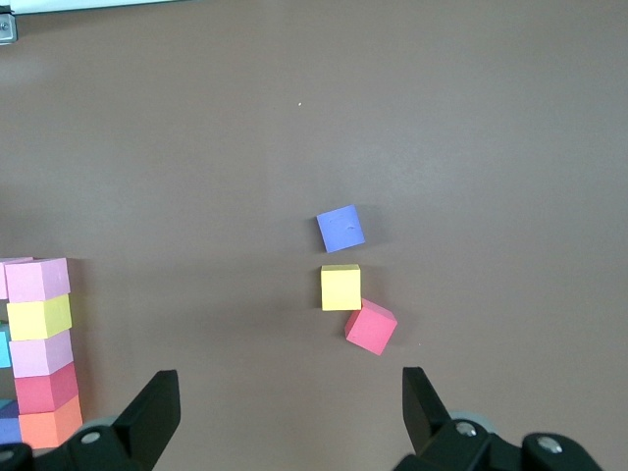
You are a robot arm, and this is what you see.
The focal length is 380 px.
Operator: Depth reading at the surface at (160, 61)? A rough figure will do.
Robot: Close to 25 in.
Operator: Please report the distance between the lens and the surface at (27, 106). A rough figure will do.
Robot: That's 25 in.
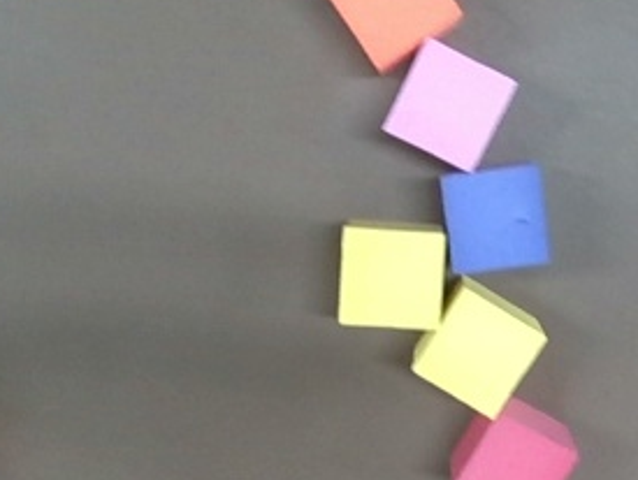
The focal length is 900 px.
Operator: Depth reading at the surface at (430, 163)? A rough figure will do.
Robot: Close to 23 in.
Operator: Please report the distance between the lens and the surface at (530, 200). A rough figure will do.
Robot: That's 21 in.
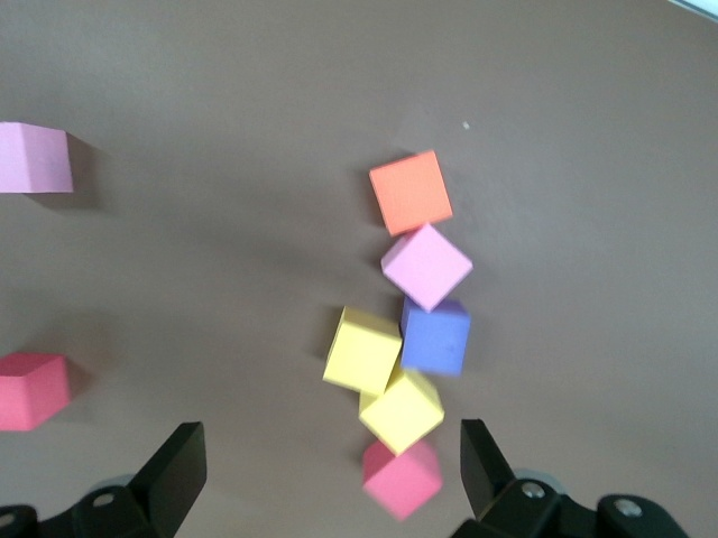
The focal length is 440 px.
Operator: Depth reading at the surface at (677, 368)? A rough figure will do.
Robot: Close to 19 in.
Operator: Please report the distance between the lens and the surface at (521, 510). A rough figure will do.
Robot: That's 4 in.
